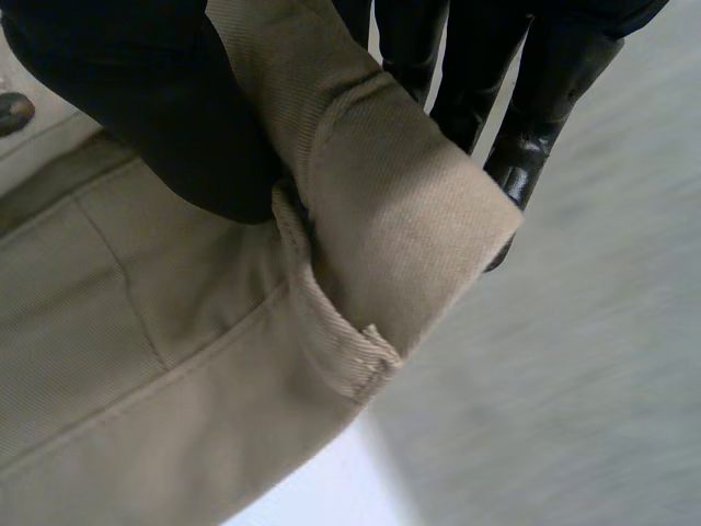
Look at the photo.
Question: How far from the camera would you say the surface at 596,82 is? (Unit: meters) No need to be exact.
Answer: 0.54 meters

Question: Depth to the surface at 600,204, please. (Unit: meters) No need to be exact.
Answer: 0.54 meters

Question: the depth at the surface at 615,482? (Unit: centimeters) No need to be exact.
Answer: 53 centimeters

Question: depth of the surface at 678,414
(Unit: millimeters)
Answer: 510 millimeters

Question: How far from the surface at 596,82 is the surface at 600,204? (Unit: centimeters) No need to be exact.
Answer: 15 centimeters

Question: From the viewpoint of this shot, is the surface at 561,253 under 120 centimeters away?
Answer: yes

